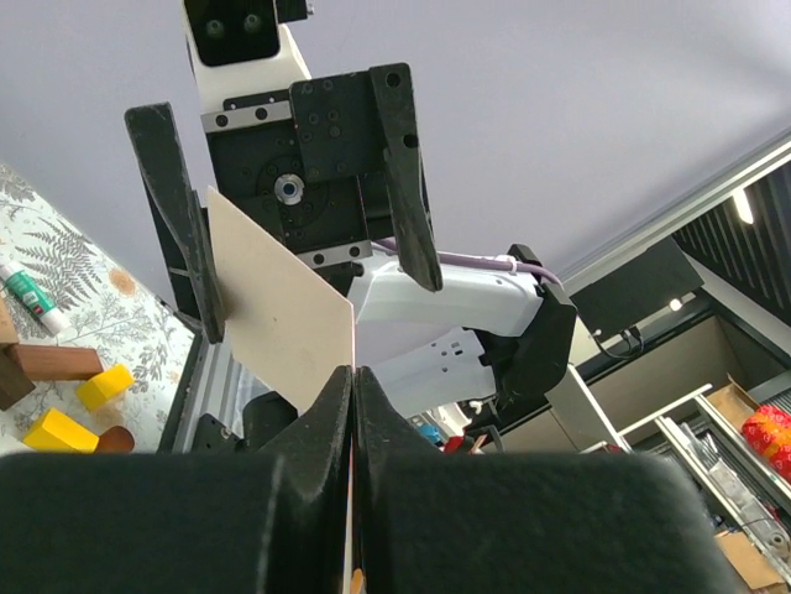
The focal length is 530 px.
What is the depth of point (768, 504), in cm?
302.6
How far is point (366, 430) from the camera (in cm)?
9.6
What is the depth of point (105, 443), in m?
0.48
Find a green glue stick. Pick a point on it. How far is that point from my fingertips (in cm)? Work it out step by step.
Where the fingertips would meet: at (354, 369), depth ≈ 14.9 cm
Green glue stick: at (15, 277), depth ≈ 51.6 cm
Forward = object depth − fingertip depth = 51.6 − 14.9 = 36.7 cm
Right of the fingertips ≈ -33.8 cm
Down from the fingertips ≈ -4.3 cm
Distance = √(forward² + right² + down²) = √(36.7² + (-33.8)² + (-4.3)²) = 50.1 cm
